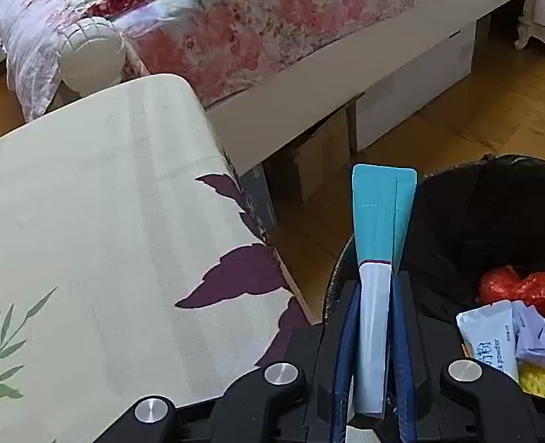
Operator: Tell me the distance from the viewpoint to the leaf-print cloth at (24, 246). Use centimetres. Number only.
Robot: 21.9
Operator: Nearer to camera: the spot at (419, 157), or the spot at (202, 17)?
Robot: spot at (202, 17)
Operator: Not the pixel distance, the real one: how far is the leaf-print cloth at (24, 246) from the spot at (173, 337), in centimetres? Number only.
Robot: 12.0
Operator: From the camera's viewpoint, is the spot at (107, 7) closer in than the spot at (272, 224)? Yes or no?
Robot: yes
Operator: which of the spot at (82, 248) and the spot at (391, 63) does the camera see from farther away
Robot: spot at (391, 63)
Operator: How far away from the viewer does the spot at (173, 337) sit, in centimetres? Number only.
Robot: 17.1
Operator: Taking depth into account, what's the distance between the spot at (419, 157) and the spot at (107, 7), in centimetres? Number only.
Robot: 91.9
